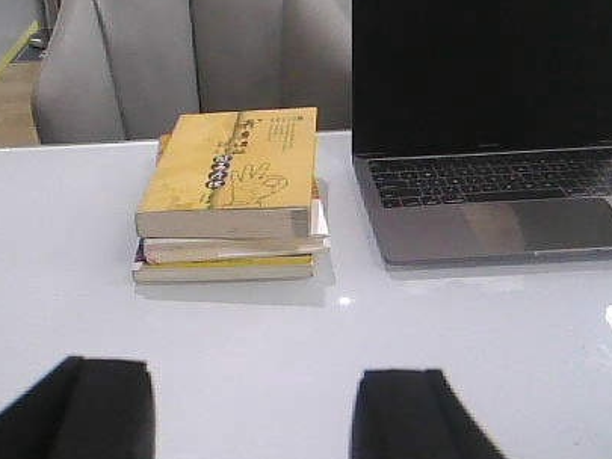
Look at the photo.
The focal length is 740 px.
Which is the far one, the point at <573, 36> or the point at <552, 293>? the point at <573, 36>
how far the point at <552, 293> from the point at <426, 53> 11.6 inches
Give me the direct distance from the point at <573, 36> to the point at <17, 432>. 31.1 inches
